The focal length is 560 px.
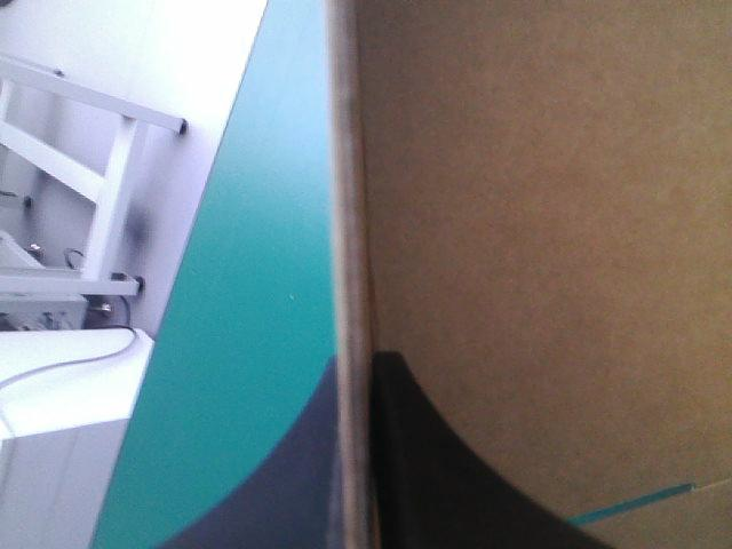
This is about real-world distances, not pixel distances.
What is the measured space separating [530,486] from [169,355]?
39.4 cm

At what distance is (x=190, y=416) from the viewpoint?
474 mm

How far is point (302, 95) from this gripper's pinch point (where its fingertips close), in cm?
33.7

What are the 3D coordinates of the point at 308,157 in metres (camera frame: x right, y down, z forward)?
(-0.039, -0.065, 0.414)

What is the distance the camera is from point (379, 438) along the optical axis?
0.097 m

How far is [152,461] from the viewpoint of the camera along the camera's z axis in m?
0.501

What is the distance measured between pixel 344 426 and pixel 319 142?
0.338 meters

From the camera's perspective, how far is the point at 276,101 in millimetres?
440

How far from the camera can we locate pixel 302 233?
412 mm

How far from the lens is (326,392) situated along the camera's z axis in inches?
3.81

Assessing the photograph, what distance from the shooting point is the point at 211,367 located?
1.519ft

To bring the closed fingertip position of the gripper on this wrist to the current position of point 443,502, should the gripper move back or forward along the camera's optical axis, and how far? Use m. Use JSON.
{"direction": "back", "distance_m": 0.053}

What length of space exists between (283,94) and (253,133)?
0.042m

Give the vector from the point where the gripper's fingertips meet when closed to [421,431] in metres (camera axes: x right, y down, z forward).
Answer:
(0.007, -0.004, -0.036)

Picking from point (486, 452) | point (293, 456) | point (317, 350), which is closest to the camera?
point (293, 456)

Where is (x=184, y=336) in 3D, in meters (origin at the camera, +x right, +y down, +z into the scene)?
(-0.152, 0.078, 0.488)

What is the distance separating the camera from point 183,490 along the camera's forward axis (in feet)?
1.550

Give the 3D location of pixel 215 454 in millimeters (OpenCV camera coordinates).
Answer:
(-116, 166, 452)

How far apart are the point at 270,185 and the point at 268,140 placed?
0.121 ft

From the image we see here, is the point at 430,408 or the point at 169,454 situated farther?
the point at 169,454

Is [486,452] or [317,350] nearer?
[486,452]

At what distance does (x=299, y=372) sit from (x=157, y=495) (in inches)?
7.97

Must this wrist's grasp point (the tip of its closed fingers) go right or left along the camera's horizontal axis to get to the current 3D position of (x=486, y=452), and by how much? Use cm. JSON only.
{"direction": "right", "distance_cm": 3.5}

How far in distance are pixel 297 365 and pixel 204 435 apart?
12.1 centimetres

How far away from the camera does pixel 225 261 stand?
46.4cm

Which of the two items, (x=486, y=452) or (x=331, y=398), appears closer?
(x=331, y=398)

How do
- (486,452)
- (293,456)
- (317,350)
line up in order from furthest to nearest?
(317,350) → (486,452) → (293,456)
